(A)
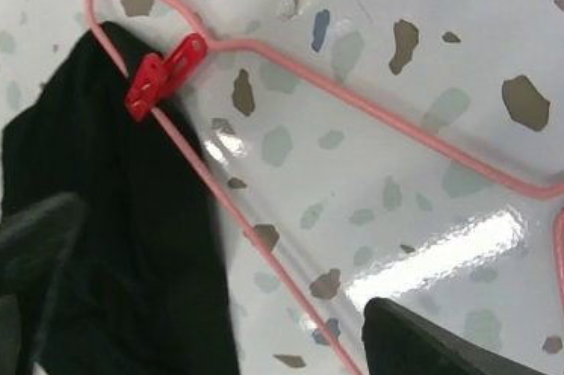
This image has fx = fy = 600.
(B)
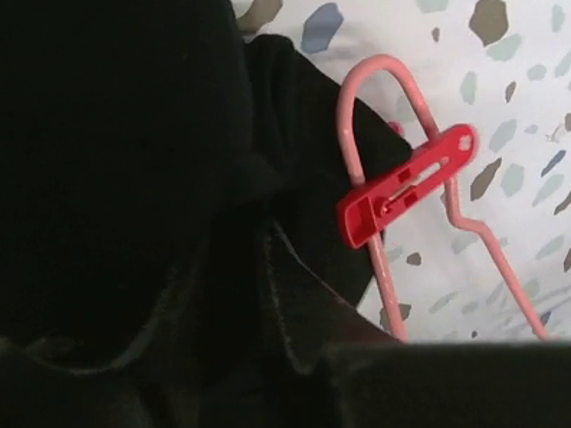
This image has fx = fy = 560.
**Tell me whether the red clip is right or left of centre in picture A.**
left

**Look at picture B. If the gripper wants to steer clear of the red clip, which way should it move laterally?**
left

